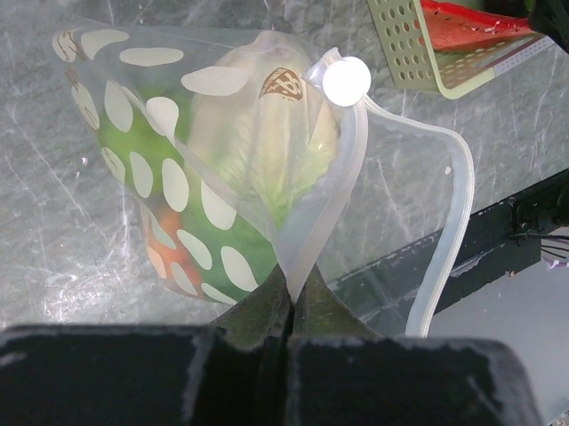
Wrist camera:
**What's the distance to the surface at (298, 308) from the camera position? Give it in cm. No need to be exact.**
9

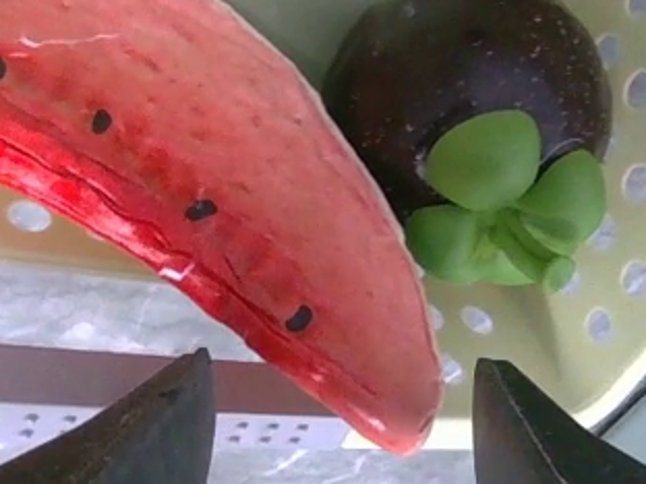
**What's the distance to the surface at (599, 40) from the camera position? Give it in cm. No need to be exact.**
22

